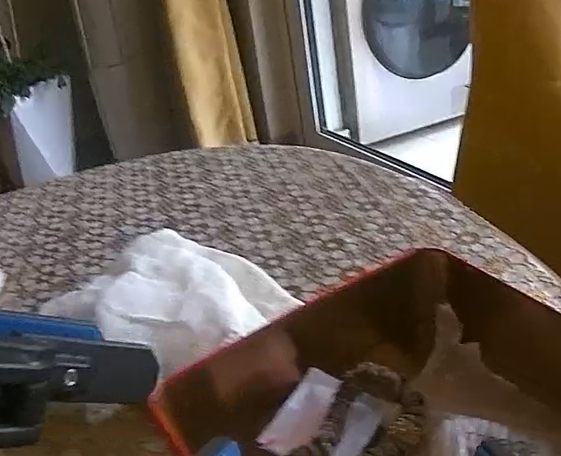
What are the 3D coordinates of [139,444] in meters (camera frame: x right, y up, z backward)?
(-0.083, -0.119, -0.322)

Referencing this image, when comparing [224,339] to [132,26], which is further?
[132,26]

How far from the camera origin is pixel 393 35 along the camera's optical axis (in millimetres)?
1833

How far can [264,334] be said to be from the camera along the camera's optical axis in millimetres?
295

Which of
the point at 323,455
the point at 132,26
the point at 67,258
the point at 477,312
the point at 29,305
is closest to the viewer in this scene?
the point at 323,455

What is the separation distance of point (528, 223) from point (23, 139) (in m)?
1.52

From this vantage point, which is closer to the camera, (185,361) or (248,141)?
(185,361)

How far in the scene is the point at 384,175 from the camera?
1.884ft

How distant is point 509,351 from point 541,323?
2.9 centimetres

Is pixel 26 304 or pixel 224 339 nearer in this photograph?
pixel 224 339

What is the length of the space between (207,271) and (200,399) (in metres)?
0.11

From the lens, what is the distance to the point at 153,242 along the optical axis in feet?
1.38

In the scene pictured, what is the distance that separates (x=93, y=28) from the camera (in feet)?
5.68

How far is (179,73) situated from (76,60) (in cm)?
44.7

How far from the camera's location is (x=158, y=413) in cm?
25.4

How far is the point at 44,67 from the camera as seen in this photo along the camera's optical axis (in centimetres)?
175.3

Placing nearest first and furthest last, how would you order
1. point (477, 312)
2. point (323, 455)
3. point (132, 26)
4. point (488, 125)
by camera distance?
point (323, 455)
point (477, 312)
point (488, 125)
point (132, 26)

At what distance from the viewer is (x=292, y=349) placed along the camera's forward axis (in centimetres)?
30.6

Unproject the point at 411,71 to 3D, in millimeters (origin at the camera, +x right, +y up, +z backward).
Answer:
(417, 521, -1921)

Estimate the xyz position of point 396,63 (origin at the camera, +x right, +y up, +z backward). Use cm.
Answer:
(35.8, 53.5, -188.1)

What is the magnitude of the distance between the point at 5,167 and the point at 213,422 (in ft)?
5.87

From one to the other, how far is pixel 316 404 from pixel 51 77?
1725 millimetres

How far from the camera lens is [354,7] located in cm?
173.0
